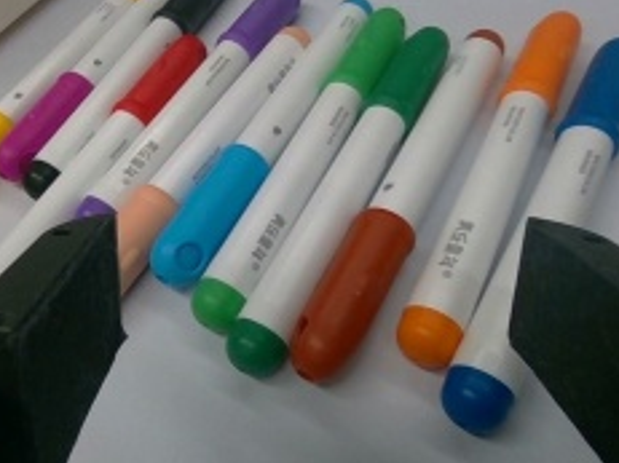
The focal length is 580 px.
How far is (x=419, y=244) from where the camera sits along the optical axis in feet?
0.557

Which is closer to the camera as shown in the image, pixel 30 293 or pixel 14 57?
pixel 30 293

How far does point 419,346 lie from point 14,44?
230 millimetres

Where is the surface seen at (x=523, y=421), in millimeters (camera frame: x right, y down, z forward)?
(48, 43, 138)

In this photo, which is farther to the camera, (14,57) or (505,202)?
(14,57)

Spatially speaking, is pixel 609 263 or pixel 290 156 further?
pixel 290 156

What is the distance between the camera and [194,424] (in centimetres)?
14.5

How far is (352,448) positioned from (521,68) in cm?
12.9

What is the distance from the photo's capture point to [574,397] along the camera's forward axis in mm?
87

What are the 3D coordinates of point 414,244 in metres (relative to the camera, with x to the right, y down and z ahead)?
(0.028, 0.003, 0.161)

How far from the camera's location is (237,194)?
172 mm

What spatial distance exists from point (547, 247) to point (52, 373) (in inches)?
2.89

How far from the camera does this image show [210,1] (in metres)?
0.244

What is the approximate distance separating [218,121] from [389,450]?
0.371 ft

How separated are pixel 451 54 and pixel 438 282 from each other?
10.6cm

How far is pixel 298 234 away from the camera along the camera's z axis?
0.162 meters

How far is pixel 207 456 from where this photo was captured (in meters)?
0.140

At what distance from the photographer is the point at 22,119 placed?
0.200m

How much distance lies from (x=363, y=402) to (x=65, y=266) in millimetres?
90

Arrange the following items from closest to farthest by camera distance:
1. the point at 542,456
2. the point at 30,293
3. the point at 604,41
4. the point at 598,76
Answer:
the point at 30,293 → the point at 542,456 → the point at 598,76 → the point at 604,41

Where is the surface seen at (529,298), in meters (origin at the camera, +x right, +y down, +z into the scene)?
(0.035, 0.011, 0.098)

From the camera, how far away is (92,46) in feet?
0.755

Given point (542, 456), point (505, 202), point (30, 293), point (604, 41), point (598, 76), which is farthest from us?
point (604, 41)
